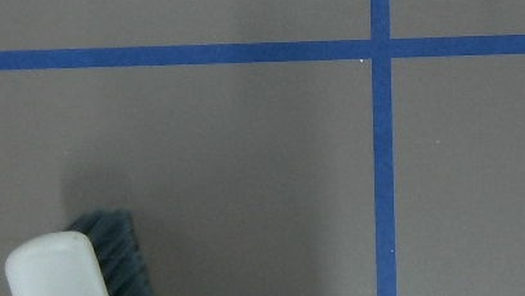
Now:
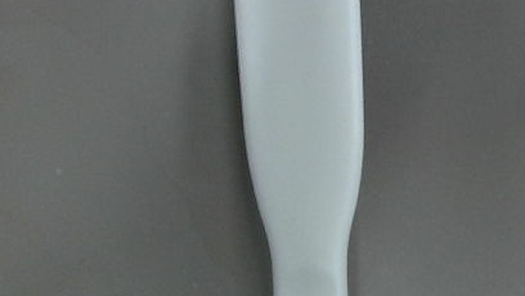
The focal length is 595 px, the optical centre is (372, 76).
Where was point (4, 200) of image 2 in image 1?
out of view
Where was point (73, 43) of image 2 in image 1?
out of view
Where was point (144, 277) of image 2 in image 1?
out of view
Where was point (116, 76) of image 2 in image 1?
out of view
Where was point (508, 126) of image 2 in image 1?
out of view
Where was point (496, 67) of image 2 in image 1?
out of view
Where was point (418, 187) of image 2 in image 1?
out of view
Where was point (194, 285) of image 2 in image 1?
out of view
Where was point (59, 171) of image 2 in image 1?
out of view
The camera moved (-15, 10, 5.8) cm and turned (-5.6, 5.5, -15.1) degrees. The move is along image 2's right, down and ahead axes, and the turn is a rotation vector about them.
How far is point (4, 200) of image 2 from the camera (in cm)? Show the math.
Match in image 1: out of view, so can't triangulate
Depth ≈ 23.6 cm
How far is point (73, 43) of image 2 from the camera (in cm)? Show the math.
Match in image 1: out of view, so can't triangulate
Depth ≈ 23.4 cm
